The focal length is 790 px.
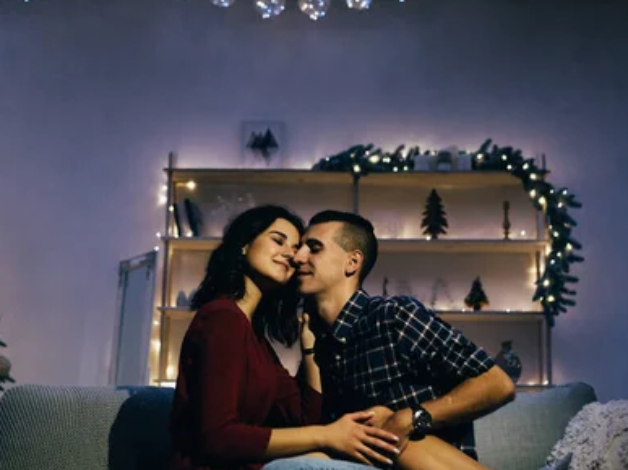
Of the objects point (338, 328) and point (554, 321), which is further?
point (554, 321)

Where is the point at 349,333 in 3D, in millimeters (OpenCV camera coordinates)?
(98, 273, 2207)

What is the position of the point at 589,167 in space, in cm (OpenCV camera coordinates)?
(183, -45, 549)

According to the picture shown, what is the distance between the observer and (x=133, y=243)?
5388 millimetres

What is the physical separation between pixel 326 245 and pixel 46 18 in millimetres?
4264

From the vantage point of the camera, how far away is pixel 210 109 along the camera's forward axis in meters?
5.55

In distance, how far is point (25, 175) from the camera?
17.9 feet

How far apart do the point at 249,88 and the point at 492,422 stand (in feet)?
11.8

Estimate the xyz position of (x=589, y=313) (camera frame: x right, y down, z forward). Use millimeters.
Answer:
(1786, 515, 5305)

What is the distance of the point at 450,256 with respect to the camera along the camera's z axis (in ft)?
17.5

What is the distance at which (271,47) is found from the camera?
18.6 feet

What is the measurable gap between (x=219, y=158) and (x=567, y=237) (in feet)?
7.55

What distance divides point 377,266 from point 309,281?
3048 millimetres

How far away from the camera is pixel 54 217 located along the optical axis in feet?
17.8

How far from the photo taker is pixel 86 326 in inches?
209

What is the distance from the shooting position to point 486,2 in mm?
5778

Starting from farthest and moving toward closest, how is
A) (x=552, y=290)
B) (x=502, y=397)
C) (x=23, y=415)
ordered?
(x=552, y=290) > (x=23, y=415) > (x=502, y=397)

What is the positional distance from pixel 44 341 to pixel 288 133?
219 cm

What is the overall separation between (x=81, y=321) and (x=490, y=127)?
3.09m

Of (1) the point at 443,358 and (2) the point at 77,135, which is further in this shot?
(2) the point at 77,135

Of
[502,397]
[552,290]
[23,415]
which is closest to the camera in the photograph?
[502,397]

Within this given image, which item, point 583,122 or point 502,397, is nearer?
point 502,397

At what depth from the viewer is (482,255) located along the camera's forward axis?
5344 millimetres
